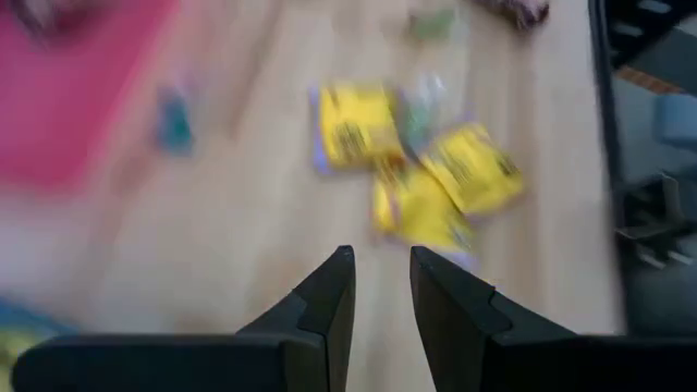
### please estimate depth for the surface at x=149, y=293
I'd say 22.2 centimeters.

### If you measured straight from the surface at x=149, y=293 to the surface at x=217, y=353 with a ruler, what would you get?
Somewhere around 22.4 centimeters.

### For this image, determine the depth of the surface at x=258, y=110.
28.2 centimeters.

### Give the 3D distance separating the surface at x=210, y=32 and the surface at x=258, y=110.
approx 8.9 centimeters

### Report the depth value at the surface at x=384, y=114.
27.4 centimeters from the camera.

